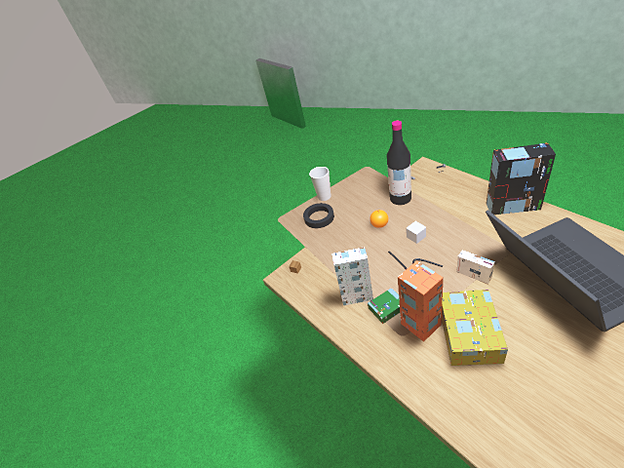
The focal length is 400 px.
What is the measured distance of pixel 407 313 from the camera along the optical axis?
100.5 centimetres

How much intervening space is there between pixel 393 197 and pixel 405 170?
0.123 meters

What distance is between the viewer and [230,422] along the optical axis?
1937 millimetres

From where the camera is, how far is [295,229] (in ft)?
4.671

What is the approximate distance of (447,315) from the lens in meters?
0.989

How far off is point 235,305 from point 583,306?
1.904 meters

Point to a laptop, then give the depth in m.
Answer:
(577,262), 1.087 m

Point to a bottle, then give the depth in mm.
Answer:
[399,168], 1302 mm

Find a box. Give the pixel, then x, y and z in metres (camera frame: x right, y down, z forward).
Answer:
[420,299], at (0.248, 0.150, 0.910)

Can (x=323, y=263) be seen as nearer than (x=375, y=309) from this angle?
No

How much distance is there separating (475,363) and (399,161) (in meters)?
0.645

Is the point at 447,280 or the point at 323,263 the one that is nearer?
the point at 447,280

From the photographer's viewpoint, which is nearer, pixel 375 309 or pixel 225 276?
pixel 375 309

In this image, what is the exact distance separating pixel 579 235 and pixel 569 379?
45.8 centimetres

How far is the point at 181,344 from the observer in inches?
91.46

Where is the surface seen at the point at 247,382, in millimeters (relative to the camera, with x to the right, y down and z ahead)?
(-336, 771, 2071)

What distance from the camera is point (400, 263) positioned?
1.216m

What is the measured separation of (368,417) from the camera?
72.04 inches

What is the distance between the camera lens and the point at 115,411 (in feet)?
6.879

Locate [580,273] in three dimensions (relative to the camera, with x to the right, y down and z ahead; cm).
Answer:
(71.4, 10.5, 106.1)
